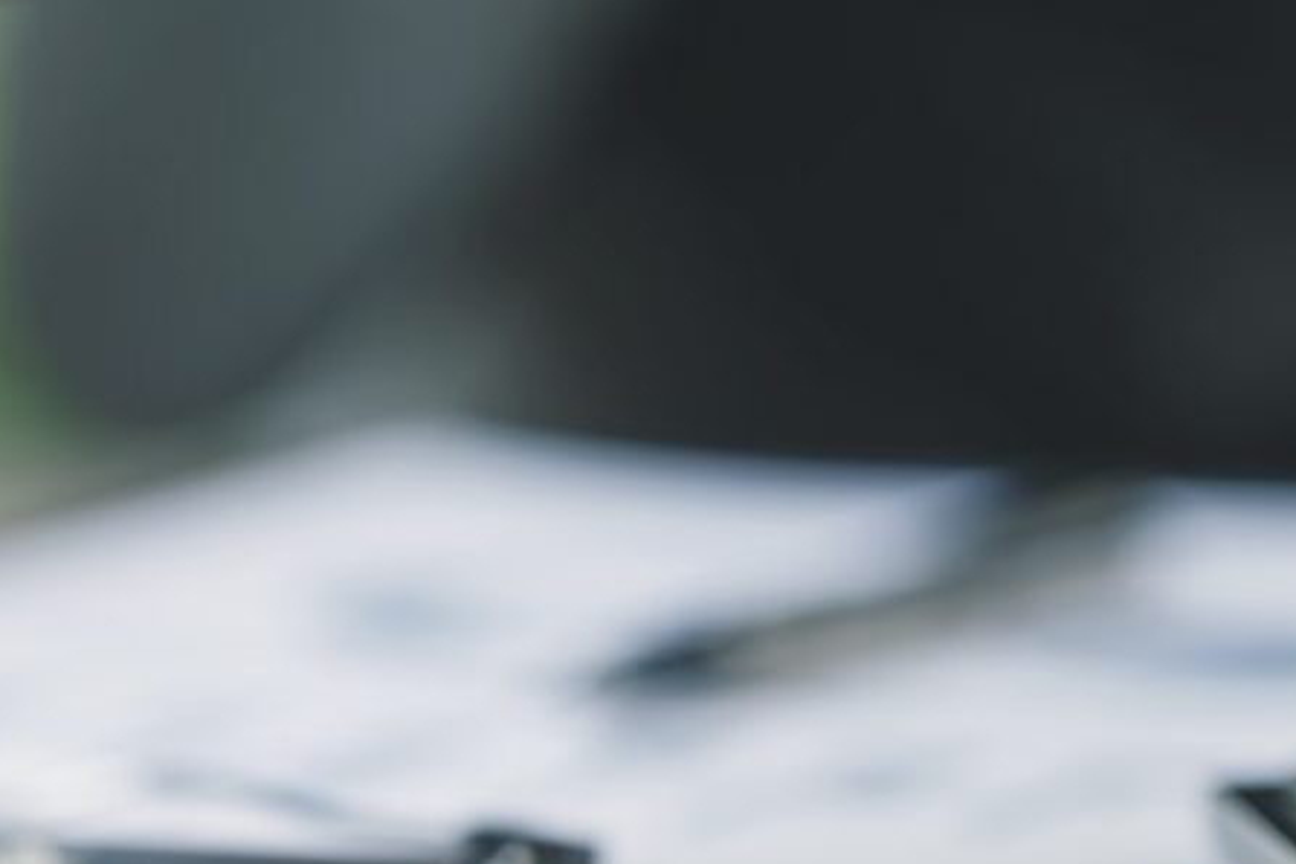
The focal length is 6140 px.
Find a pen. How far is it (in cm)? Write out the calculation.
Position in the image: (914, 607)
Endpoints: (601, 691), (1140, 500)
Span in pixels = sqrt((1140 - 601)**2 + (691 - 500)**2) = 572 px
True span ~ 7.9 cm
Depth = focal length * true span / span in pixels = 6140 * 7.9 / 572 = 84.8 cm
